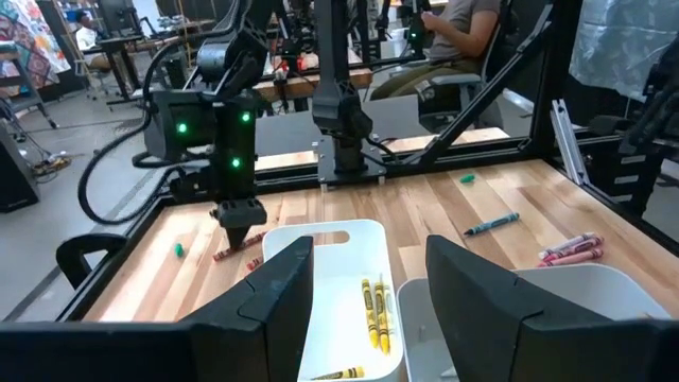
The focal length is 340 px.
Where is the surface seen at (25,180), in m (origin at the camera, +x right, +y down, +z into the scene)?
(-2.566, -0.105, 2.763)

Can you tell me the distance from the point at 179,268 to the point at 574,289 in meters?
0.480

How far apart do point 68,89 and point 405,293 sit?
6418 millimetres

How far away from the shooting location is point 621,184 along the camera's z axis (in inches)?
26.47

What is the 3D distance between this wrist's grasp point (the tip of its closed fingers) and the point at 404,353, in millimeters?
173

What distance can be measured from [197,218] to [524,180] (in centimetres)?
57.4

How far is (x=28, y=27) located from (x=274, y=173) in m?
5.669

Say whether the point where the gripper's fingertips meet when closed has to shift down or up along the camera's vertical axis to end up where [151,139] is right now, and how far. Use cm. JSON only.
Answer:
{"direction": "up", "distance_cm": 8.0}

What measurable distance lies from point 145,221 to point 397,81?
1375 mm

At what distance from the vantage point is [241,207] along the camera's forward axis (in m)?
0.415

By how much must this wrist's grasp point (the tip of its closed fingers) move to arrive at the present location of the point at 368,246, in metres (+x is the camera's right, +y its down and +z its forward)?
(0.022, 0.044, 0.299)

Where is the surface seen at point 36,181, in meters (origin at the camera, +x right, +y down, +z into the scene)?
(-2.676, -0.104, 2.981)

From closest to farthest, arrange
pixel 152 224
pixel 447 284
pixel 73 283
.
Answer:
pixel 447 284, pixel 73 283, pixel 152 224

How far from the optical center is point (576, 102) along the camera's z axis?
8.464 ft

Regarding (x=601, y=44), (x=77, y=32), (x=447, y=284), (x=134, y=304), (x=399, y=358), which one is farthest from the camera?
(x=77, y=32)

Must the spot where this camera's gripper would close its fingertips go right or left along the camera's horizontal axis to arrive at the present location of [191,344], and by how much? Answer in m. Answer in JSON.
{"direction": "left", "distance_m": 0.025}

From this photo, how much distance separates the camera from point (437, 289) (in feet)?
0.313

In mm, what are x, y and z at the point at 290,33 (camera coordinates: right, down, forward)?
(-252, -785, 1676)

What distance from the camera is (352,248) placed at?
0.413 metres

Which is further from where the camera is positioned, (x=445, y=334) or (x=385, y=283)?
(x=385, y=283)

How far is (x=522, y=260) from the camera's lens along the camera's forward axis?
0.427 m

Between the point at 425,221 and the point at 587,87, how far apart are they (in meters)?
2.664

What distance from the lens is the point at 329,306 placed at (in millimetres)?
395

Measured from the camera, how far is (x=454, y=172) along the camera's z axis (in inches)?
25.35

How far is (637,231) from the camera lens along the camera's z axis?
44.5 centimetres

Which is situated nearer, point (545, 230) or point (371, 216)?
point (545, 230)

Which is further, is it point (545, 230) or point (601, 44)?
point (601, 44)
